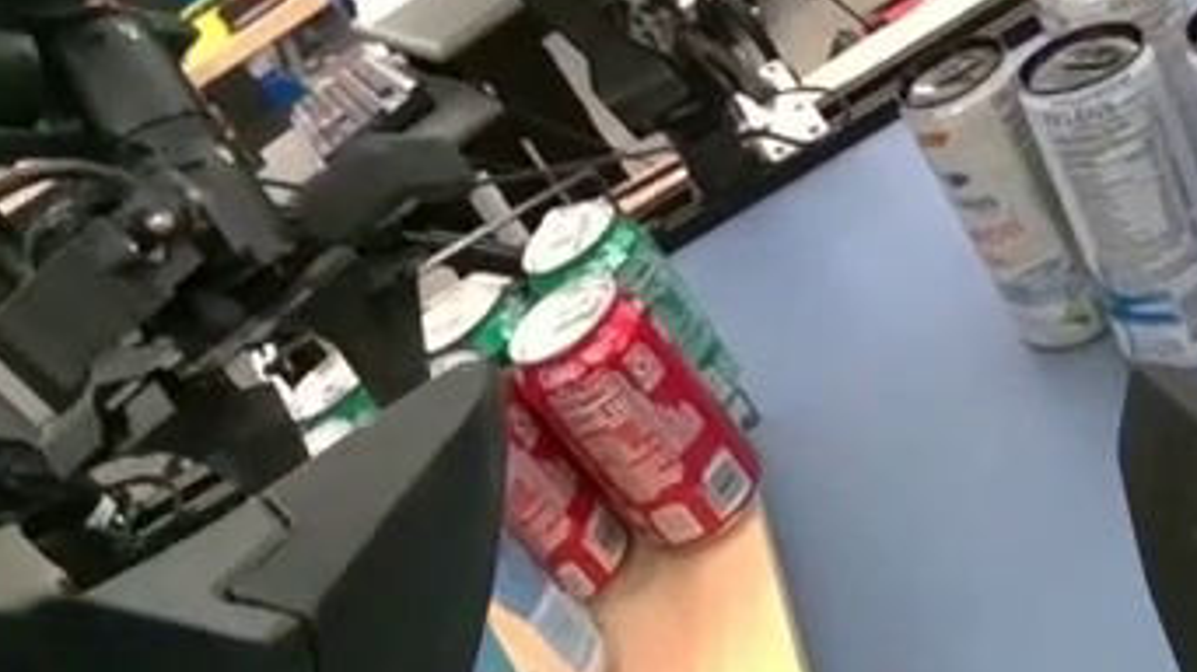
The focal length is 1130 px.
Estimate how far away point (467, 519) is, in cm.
8.8
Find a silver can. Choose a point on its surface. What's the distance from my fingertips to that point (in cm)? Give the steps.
Where the fingertips would meet: at (837, 410), depth ~ 10.9 cm
Silver can: at (964, 96), depth ~ 50.1 cm
Forward = object depth - fingertip depth = 50.1 - 10.9 = 39.2 cm
Right of the fingertips ~ 9.4 cm
Down from the fingertips ~ -7.2 cm
Straight-line distance = sqrt(forward**2 + right**2 + down**2) = sqrt(39.2**2 + 9.4**2 + (-7.2)**2) = 40.9 cm
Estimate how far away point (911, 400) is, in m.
0.596
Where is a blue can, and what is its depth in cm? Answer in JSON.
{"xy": [544, 656], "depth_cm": 43.9}
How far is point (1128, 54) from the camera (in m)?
0.454
